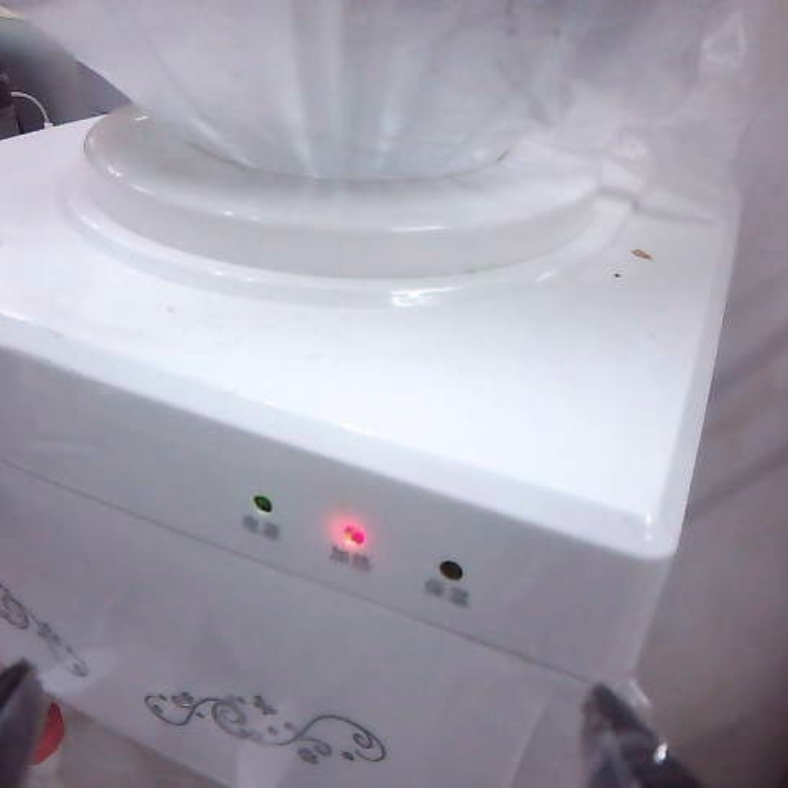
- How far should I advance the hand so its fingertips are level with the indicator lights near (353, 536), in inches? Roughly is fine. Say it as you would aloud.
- Three inches
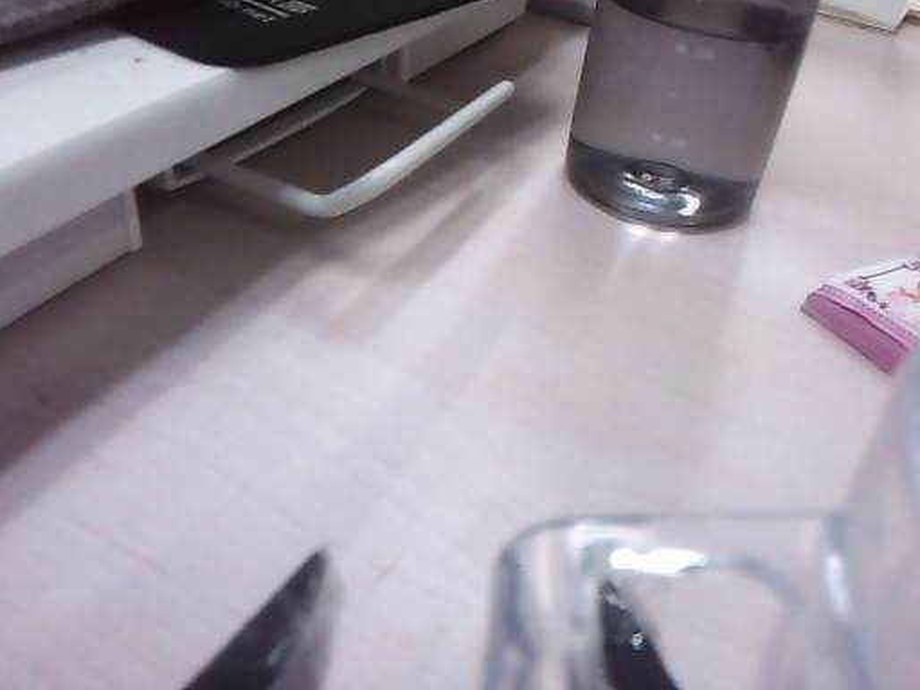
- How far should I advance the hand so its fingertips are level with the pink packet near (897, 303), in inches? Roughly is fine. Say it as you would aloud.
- Six inches
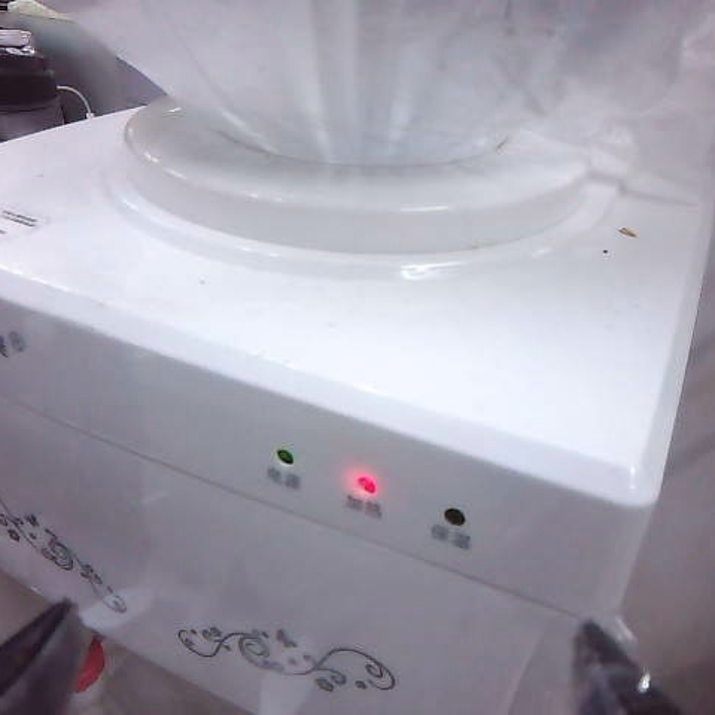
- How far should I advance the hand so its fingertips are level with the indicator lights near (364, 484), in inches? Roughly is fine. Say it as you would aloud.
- Three inches
